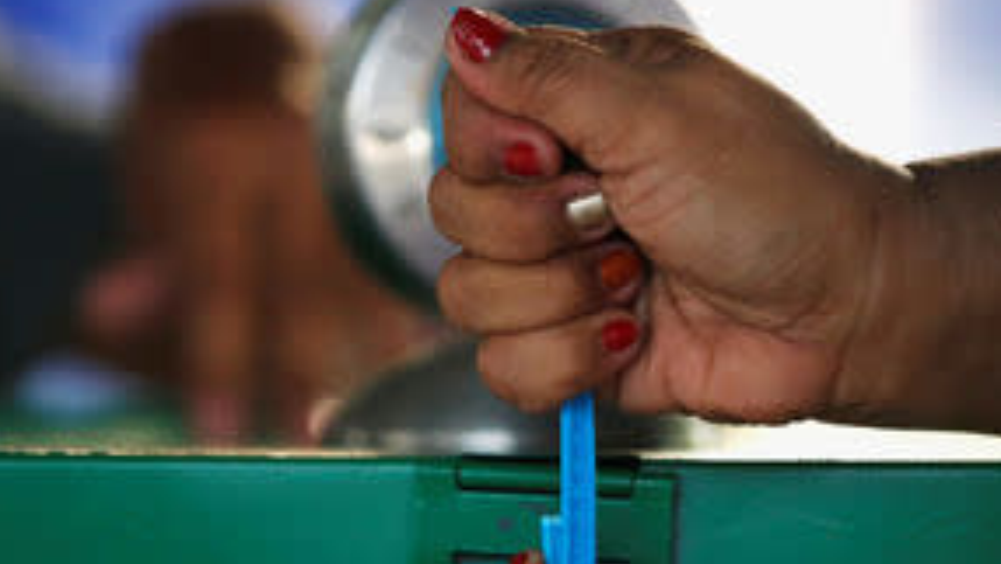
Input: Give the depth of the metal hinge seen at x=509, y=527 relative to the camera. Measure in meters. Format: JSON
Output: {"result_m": 0.569}
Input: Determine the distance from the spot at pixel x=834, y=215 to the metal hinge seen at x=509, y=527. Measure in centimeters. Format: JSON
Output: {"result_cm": 11.0}
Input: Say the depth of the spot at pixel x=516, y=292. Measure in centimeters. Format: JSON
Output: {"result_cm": 59.0}
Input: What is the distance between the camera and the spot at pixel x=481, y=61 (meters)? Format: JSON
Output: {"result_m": 0.564}
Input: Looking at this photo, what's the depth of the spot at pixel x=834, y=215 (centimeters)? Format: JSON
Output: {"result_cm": 59.7}
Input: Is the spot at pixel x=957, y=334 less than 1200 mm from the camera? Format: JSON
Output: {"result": true}
